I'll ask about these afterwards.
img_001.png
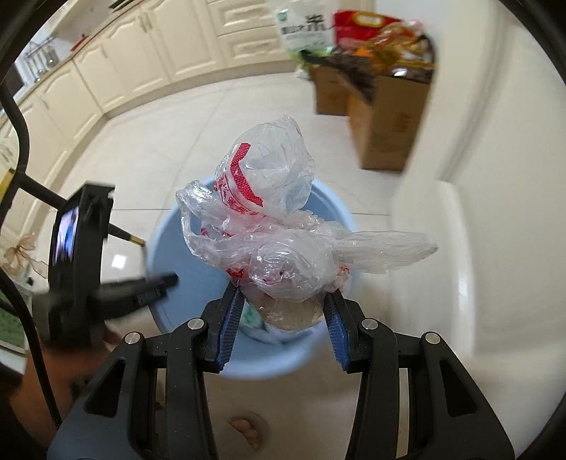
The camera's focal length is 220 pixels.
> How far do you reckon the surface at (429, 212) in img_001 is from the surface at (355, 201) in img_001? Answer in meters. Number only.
0.335
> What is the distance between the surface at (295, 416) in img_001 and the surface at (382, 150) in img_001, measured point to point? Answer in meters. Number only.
0.678
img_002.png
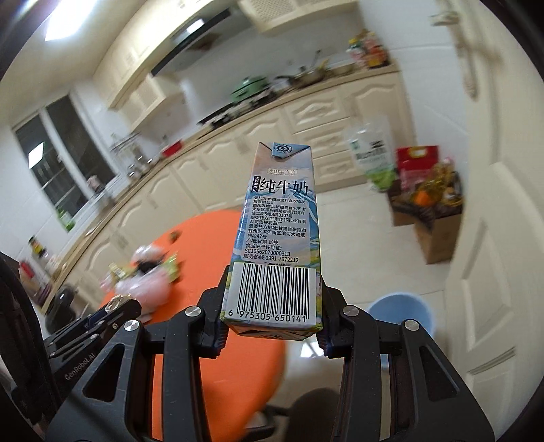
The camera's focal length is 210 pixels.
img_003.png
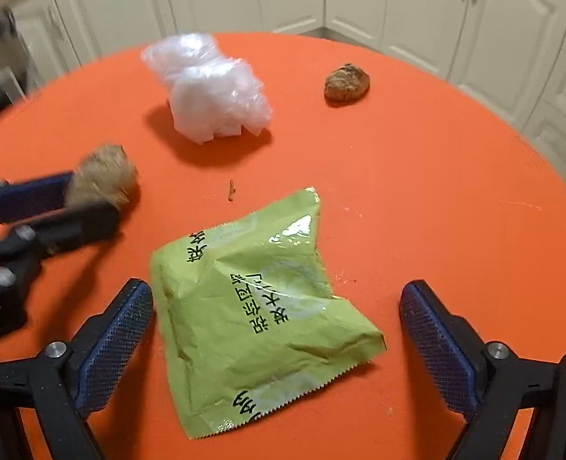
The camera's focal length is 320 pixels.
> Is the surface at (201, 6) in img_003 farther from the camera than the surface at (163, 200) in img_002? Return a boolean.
False
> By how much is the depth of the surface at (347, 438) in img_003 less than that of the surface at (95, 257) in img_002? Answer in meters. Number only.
0.958
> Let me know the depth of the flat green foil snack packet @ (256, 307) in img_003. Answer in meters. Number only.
0.102
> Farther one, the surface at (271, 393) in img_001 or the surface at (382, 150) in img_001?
surface at (382, 150) in img_001
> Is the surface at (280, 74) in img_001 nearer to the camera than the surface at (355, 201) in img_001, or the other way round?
surface at (355, 201) in img_001
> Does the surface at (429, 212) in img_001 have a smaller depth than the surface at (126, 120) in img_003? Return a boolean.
False
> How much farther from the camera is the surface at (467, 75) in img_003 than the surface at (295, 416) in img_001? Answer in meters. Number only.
0.661
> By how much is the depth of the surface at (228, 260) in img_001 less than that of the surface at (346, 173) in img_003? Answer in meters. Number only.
0.039
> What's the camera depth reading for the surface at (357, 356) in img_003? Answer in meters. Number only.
0.098
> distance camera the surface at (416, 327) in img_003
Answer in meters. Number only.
0.099
